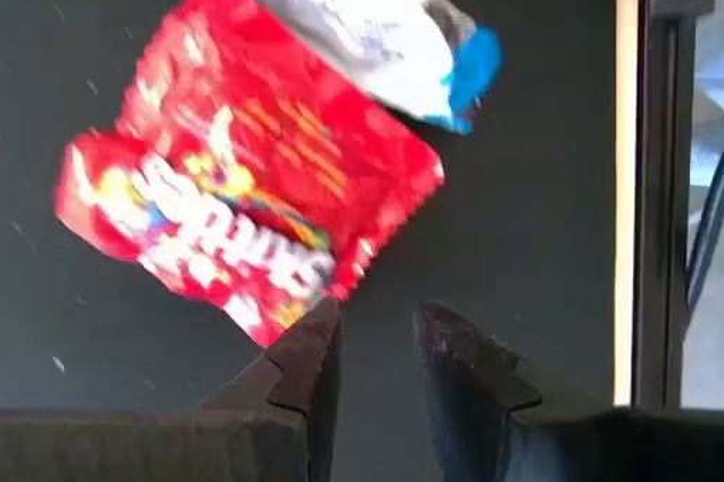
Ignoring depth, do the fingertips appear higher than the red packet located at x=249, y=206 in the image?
No.
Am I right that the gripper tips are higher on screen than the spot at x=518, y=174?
No.
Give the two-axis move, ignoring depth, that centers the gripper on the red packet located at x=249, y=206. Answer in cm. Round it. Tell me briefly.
3 cm left and 2 cm up should do it.
